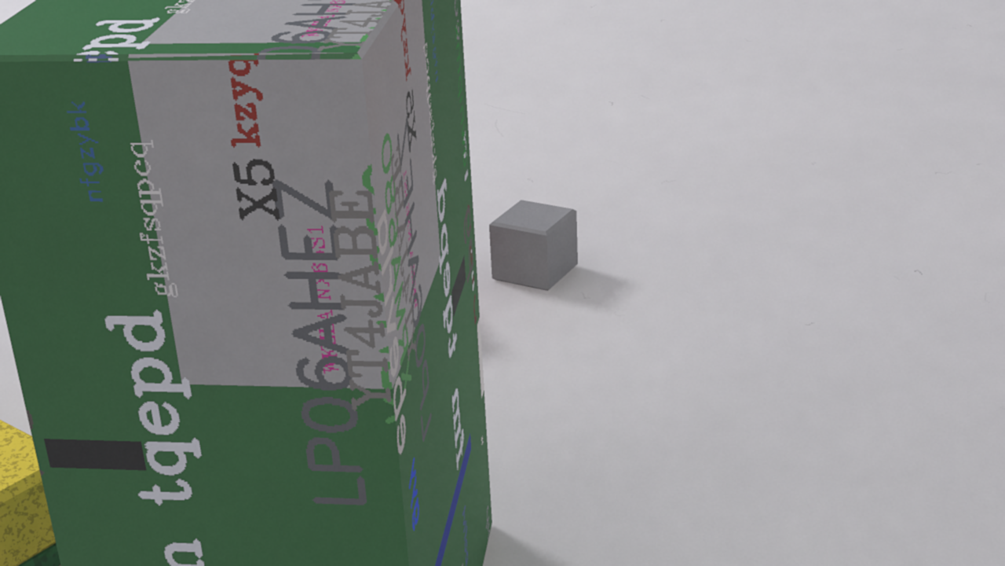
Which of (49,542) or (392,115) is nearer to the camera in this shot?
(392,115)

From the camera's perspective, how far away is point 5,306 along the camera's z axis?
24.7 centimetres

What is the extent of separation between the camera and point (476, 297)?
13.32 inches

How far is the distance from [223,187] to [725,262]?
0.295 metres

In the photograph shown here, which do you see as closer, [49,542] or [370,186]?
[370,186]

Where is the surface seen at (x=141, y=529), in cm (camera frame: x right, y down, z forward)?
(-6.6, 4.5, 26.5)

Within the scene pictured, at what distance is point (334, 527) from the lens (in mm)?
259

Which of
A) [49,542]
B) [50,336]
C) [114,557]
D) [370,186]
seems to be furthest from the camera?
[49,542]

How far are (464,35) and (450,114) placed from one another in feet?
1.528

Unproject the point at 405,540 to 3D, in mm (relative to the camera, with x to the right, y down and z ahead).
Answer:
(-17, 46, 259)

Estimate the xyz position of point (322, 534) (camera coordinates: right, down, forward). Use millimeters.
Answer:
(-32, 45, 260)

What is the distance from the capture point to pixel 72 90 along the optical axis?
227mm

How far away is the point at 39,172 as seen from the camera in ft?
0.769

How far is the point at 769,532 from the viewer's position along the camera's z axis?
0.362 m

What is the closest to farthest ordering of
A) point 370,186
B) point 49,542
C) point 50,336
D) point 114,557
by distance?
point 370,186 → point 50,336 → point 114,557 → point 49,542

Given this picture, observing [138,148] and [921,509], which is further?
[921,509]

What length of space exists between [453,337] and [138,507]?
0.250ft

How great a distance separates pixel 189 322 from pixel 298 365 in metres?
0.020

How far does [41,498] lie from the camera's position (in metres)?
0.352

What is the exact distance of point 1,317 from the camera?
488mm

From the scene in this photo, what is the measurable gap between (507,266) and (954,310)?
0.146m

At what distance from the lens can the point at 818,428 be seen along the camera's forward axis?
0.403m
